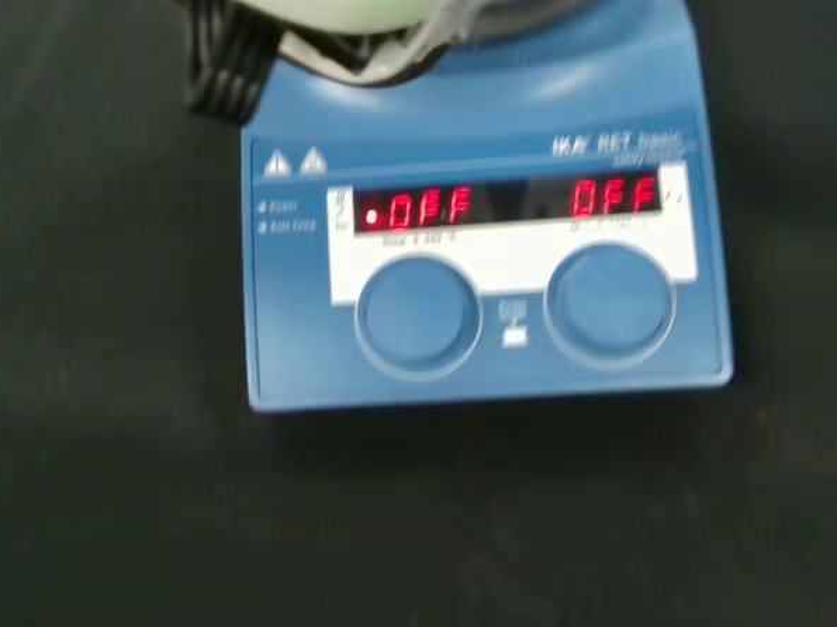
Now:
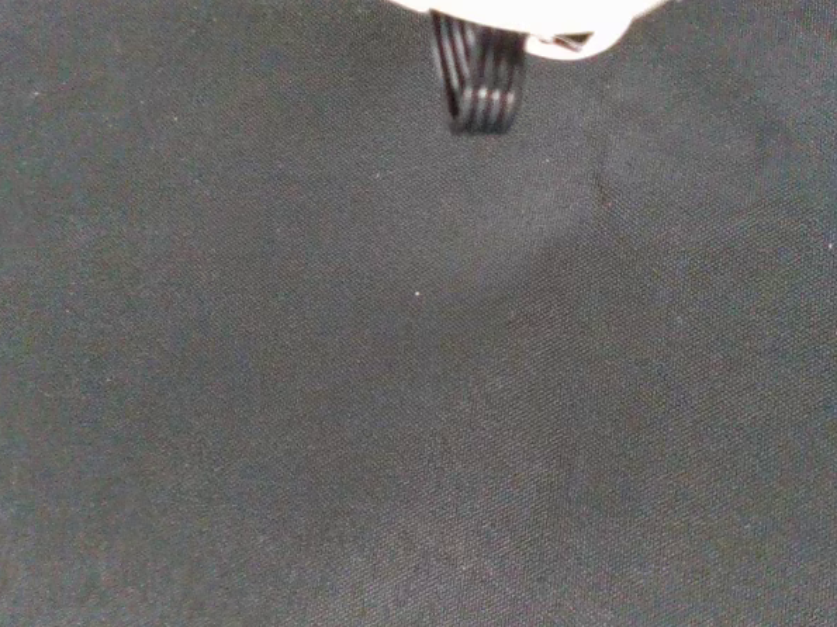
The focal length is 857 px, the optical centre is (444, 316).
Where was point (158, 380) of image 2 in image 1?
out of view
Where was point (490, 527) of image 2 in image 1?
out of view
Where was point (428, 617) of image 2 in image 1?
out of view
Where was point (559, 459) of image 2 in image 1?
out of view
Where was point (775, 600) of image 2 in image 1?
out of view
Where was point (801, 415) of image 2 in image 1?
out of view
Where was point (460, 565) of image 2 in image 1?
out of view
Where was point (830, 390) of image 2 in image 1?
out of view
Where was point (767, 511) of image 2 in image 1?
out of view
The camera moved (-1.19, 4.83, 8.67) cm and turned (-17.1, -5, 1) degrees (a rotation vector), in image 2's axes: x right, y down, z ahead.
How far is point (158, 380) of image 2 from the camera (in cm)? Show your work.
In image 1: out of view, so can't triangulate
Estimated depth ~ 20.4 cm
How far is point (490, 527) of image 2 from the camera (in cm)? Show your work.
In image 1: out of view, so can't triangulate
Estimated depth ~ 18.7 cm
